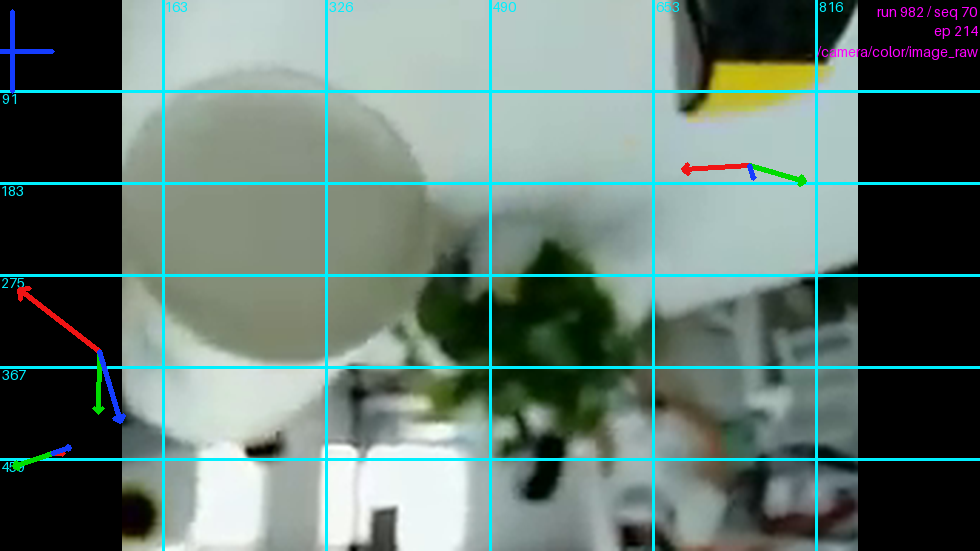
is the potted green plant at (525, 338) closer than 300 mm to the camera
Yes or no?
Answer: No
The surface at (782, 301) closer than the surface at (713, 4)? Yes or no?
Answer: No
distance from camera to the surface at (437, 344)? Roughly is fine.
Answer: About 813 mm from the camera.
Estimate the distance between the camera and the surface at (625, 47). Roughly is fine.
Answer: The depth is 532 mm.
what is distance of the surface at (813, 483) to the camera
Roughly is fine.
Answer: That's 4593 mm.
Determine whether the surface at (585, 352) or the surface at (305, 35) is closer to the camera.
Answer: Going with the surface at (305, 35).
